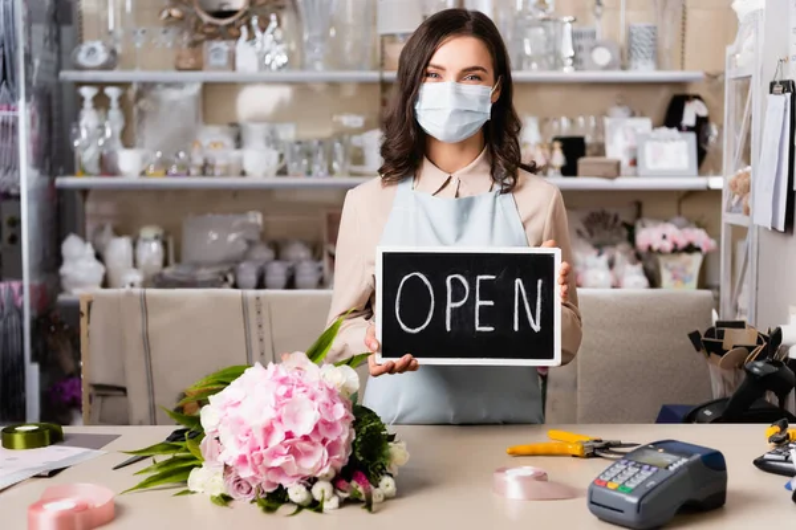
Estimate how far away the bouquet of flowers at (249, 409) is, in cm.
141.2
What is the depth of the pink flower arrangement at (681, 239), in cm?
425.4
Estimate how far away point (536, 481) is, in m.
1.47
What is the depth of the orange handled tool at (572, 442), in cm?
169.0
